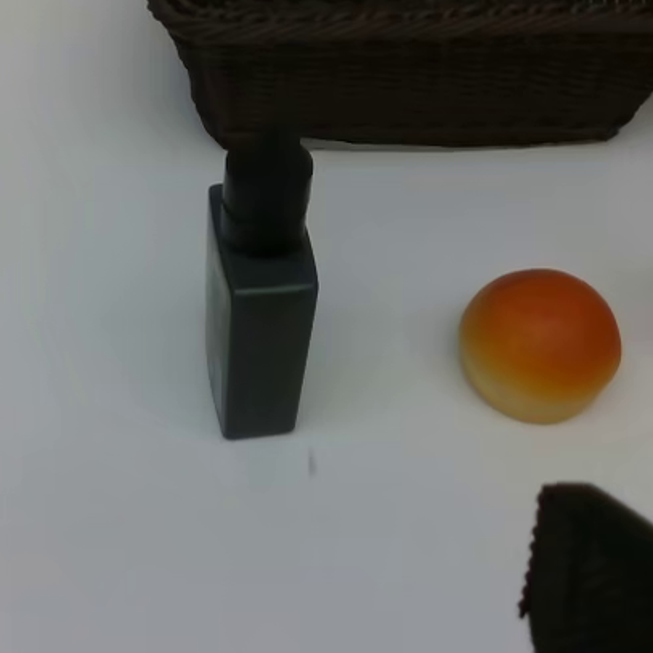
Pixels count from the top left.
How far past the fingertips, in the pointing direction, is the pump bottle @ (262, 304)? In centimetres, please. 21.0
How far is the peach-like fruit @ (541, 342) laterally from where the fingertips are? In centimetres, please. right: 13.9
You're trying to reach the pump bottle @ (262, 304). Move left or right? right
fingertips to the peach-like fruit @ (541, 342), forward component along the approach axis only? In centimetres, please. 26.4
